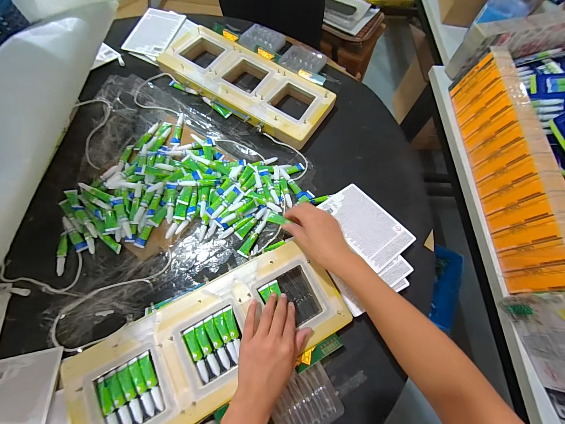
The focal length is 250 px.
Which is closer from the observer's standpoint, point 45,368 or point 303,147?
point 45,368

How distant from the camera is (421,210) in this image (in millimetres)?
539

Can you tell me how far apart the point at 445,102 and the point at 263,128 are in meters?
0.48

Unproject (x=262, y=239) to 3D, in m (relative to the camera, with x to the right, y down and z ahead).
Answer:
(-0.039, 0.056, 0.492)

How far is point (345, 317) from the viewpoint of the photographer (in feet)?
1.36

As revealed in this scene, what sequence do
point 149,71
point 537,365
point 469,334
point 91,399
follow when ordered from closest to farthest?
point 91,399, point 537,365, point 149,71, point 469,334

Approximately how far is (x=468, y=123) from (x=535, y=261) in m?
0.34

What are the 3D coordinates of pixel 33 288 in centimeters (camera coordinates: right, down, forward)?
(-44.1, 13.6, 43.9)

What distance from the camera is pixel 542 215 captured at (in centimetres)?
42.0

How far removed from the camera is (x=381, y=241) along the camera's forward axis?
0.47 meters

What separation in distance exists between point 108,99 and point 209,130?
0.26m

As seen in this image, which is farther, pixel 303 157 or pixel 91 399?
pixel 303 157

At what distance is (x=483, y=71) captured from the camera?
1.839 feet

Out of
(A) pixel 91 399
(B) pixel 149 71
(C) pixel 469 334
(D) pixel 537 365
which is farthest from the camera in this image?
(C) pixel 469 334

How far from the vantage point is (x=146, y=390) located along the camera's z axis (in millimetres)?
365

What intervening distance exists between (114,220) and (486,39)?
0.91 metres

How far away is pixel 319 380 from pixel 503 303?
14.45 inches

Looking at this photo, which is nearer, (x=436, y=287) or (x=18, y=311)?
(x=18, y=311)

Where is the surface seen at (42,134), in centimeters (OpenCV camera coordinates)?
(-37.1, -11.9, 38.2)

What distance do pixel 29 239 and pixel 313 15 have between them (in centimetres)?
100.9

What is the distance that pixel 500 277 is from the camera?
48.0 centimetres

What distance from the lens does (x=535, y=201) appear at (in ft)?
1.42

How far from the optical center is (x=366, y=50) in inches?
38.45
